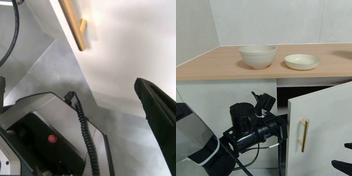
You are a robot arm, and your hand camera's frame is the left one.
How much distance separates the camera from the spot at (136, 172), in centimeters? About 70.3 centimeters from the camera.
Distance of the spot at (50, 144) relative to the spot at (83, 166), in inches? That's roughly 6.3 inches.
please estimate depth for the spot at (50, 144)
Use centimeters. It's roughly 69.8 centimeters from the lens.
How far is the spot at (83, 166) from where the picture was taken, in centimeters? Looks like 66.3 centimeters.
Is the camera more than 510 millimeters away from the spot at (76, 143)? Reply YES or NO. YES
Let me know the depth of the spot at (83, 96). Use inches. It's roughly 32.2 inches from the lens.
